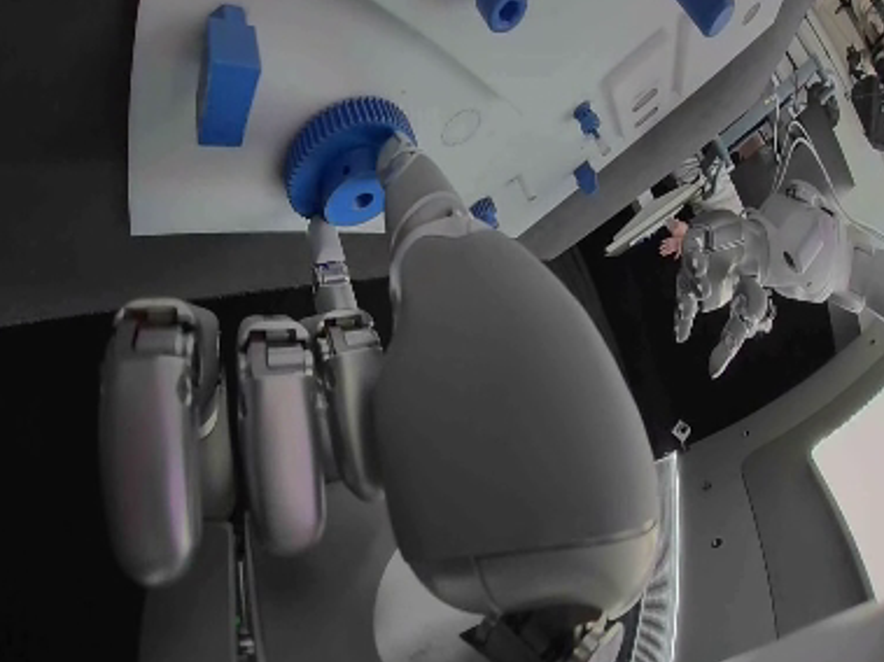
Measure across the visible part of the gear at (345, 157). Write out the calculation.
Real span ≈ 4.9 cm
Edges: (315, 218), (375, 99)
Span in the image = √((375 - 315)² + (218 - 99)²) = 133 px
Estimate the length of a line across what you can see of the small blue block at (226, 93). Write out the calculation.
Real span ≈ 3.1 cm
Edges: (221, 146), (237, 4)
Span in the image = √((237 - 221)² + (146 - 4)²) = 143 px
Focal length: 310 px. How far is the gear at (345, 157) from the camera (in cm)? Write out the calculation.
Depth = focal length × real span / span in the image = 310 × 4.9 / 133 = 11.4 cm
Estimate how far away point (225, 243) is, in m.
0.153
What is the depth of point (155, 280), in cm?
14.6
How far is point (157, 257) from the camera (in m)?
0.134
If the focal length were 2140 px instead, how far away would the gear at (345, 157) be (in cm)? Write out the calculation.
Depth = focal length × real span / span in the image = 2140 × 4.9 / 133 = 78.8 cm
